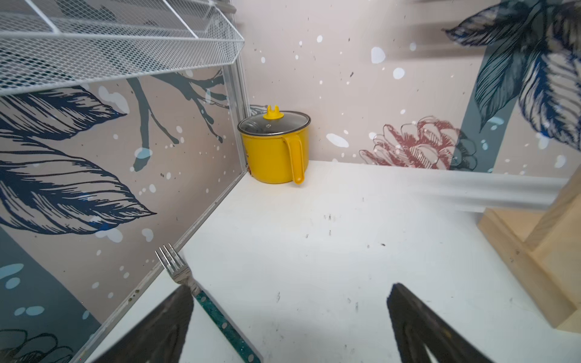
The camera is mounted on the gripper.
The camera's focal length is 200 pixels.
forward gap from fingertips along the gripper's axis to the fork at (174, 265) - 16 cm
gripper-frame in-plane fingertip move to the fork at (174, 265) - left by 17 cm / down by 16 cm
